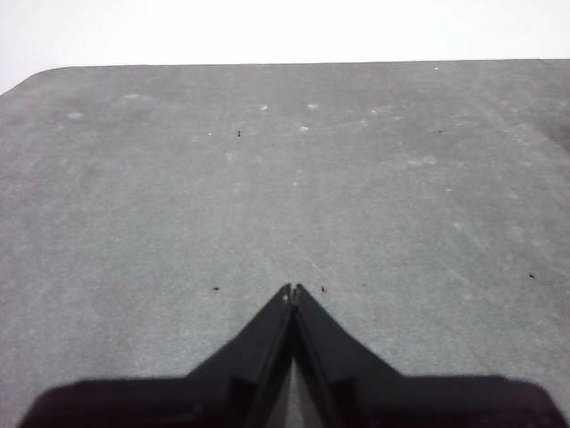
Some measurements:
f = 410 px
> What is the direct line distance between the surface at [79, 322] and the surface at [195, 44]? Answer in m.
around 0.550 metres
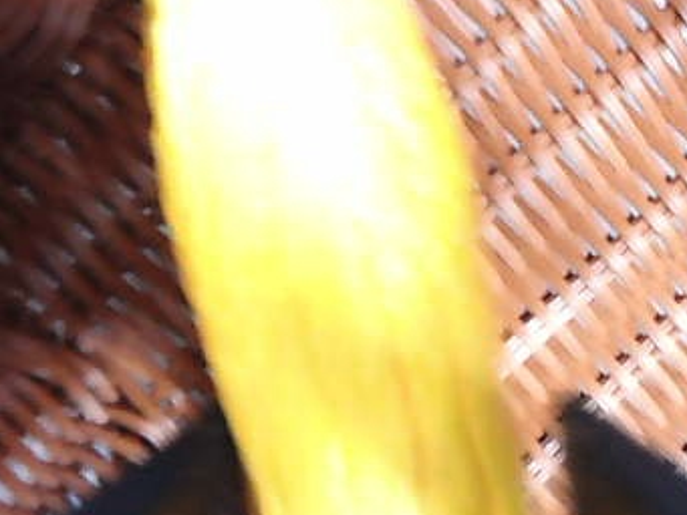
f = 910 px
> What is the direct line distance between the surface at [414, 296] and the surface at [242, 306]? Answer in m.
around 0.024 metres
